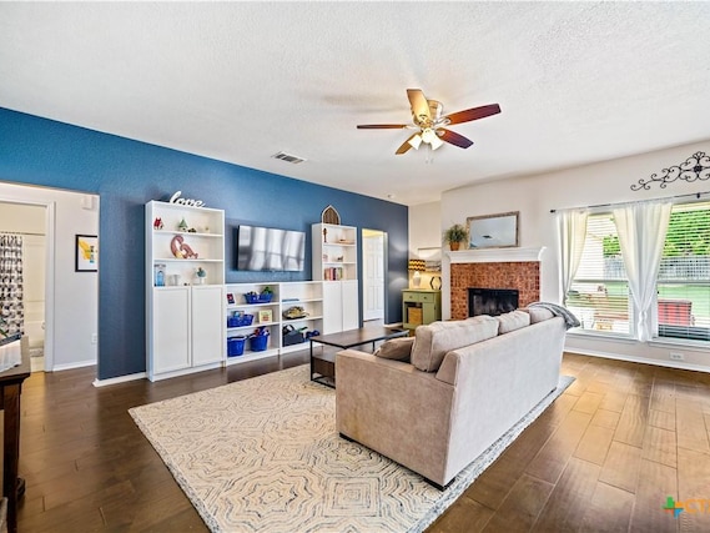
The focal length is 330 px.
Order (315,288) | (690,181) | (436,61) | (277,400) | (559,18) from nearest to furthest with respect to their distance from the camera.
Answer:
(559,18) → (436,61) → (277,400) → (690,181) → (315,288)

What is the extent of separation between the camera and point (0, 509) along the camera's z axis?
179 cm

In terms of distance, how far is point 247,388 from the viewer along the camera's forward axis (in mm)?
3597

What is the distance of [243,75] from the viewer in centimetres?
266

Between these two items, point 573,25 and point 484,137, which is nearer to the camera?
point 573,25

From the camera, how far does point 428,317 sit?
6955 mm

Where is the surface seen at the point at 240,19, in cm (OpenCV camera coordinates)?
(-70, -152, 206)

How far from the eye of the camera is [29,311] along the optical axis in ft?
17.4

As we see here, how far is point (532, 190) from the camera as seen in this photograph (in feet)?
17.1

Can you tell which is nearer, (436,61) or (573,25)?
(573,25)

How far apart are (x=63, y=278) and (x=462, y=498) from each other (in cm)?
532

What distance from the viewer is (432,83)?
8.79ft

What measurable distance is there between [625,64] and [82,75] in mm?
4177

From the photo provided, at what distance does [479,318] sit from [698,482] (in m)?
1.52

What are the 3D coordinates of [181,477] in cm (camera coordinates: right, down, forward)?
(-105, 128, 206)

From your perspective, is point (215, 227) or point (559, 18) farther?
point (215, 227)

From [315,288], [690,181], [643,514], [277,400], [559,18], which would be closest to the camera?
[643,514]

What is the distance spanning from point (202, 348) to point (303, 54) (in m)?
3.52

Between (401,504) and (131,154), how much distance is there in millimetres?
4476

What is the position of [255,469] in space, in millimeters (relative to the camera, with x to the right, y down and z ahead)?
(-626, 1286, 2127)

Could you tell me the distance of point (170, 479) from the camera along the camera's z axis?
2.07 metres

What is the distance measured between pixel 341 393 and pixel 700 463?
7.88ft

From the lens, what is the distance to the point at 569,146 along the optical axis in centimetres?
400
